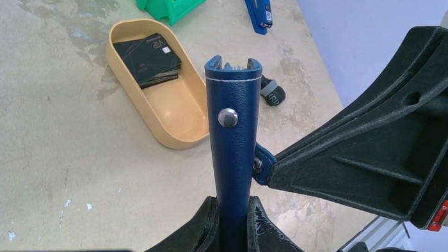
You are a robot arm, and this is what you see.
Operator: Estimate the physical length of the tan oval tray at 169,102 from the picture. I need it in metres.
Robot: 0.191 m
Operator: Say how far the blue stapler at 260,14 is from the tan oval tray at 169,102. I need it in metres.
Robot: 0.316 m
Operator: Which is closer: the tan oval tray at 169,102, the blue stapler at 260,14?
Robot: the tan oval tray
